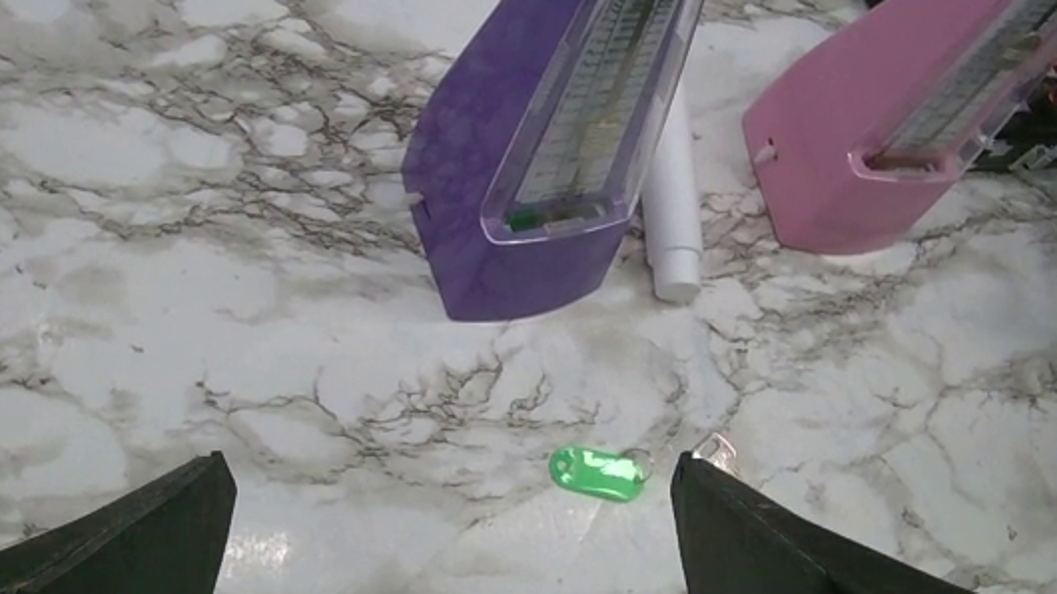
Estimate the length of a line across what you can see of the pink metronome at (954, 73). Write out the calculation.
Physical span ≈ 9.2 cm
Opposite edges: (884, 4), (1003, 122)
Span in the image = sqrt((1003 - 884)^2 + (122 - 4)^2) = 168 px
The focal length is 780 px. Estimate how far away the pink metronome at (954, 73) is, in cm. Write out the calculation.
Distance from the camera = focal length * physical span / span in the image = 780 * 9.2 / 168 = 42.7 cm
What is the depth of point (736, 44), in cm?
54.2
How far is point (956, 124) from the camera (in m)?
0.42
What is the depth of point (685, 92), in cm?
46.4
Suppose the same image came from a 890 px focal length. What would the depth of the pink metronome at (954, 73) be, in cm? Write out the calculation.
Distance from the camera = focal length * physical span / span in the image = 890 * 9.2 / 168 = 48.7 cm
